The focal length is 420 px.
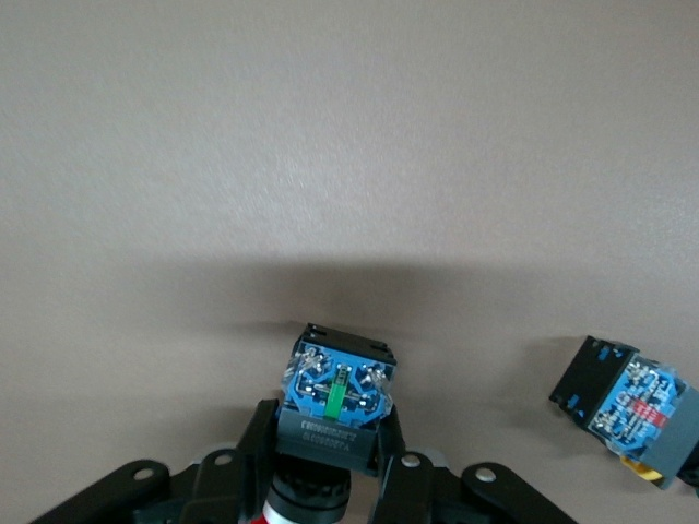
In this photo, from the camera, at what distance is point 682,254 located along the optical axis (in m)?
0.178

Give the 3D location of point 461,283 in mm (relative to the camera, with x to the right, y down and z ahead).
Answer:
(44, 7, 173)

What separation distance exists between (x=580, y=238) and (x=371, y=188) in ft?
0.293

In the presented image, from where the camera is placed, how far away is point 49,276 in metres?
0.165

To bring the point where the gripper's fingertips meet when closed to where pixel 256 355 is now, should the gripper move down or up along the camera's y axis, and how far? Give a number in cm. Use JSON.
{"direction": "up", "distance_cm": 2.6}

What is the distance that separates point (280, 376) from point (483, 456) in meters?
0.093

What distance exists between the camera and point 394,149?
0.168 meters

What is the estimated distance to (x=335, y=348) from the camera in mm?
142

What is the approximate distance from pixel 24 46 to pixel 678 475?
0.300m

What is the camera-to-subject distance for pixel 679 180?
0.175 m

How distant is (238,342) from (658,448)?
0.533 feet

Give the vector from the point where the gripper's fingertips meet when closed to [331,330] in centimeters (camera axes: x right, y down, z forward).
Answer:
(0.2, -3.7, 0.1)

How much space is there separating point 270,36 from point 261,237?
0.255 feet

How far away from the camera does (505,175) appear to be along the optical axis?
0.561ft

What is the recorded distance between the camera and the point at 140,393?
0.170m

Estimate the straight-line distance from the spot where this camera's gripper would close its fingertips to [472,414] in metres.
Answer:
0.062

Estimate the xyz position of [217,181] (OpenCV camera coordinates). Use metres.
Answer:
(-0.053, -0.033, 0.165)

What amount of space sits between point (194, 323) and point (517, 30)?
0.174m

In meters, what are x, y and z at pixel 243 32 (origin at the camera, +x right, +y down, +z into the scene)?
(-0.042, -0.090, 0.162)

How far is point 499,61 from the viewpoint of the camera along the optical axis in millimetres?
168

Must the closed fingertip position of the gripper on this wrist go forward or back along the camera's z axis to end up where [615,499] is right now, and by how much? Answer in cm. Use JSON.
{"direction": "forward", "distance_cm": 1.9}

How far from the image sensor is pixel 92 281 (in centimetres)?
16.6
